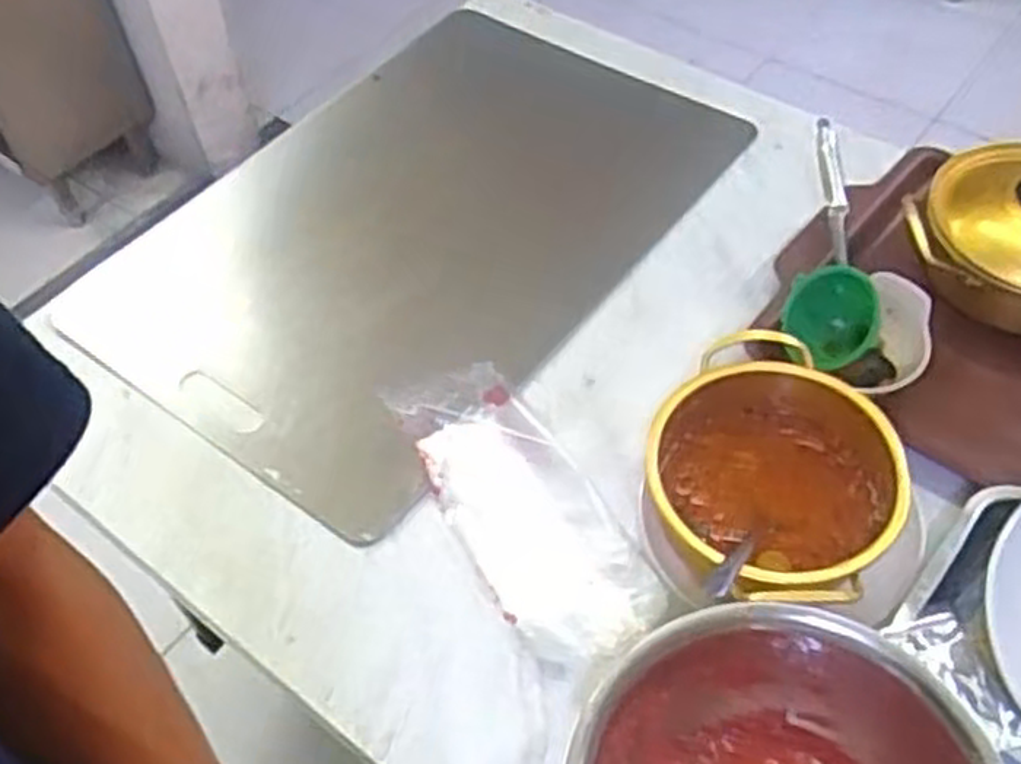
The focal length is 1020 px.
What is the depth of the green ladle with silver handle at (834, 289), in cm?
83.5
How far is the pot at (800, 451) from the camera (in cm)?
72.0
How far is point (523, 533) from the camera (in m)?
0.744
